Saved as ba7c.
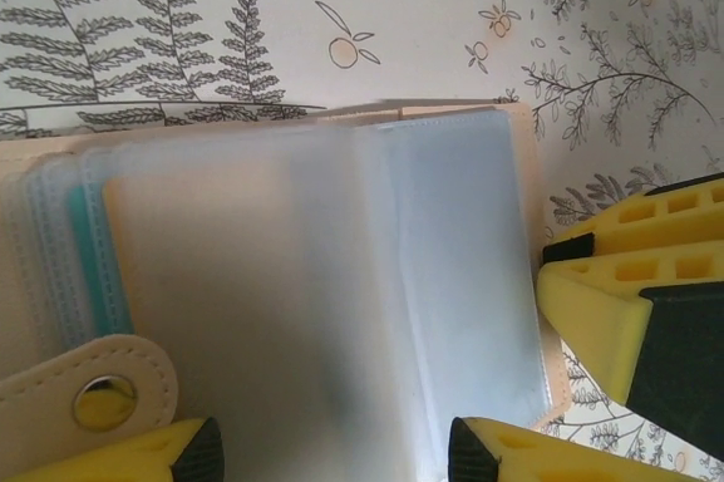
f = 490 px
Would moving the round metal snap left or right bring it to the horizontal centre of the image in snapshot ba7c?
right
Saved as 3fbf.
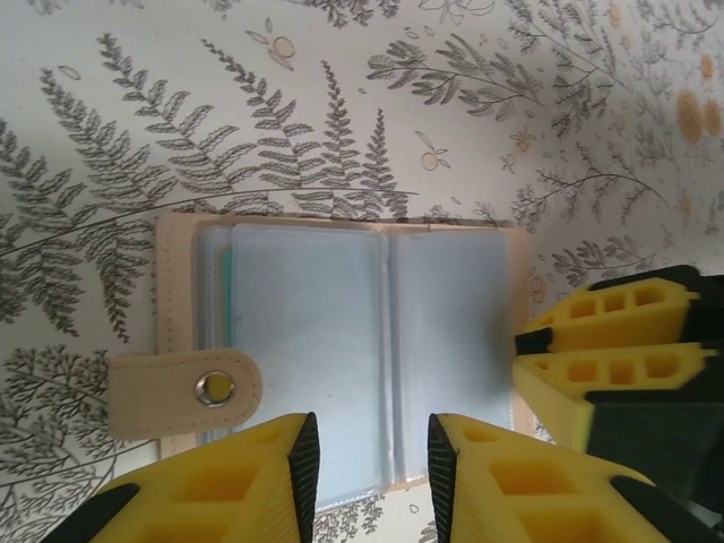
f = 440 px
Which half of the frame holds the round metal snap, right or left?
left
